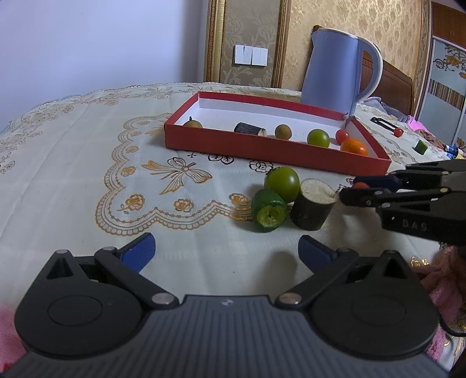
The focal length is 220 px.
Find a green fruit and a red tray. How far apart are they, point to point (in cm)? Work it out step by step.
Green fruit: pixel (267, 205), depth ≈ 16.2 cm
Red tray: pixel (219, 112), depth ≈ 39.2 cm
Gap in the image plane ≈ 15.8 cm
Depth gap = 39.2 − 16.2 = 23.0 cm
Straight-line distance = √(gap in the image plane² + depth gap²) = √(15.8² + 23.0²) = 27.9 cm
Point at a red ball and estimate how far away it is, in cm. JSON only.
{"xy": [342, 133], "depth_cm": 32.3}
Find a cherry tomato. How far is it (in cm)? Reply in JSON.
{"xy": [351, 144], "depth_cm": 26.7}
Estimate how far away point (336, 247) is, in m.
0.161
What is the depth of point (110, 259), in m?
0.081
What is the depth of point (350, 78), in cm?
41.7
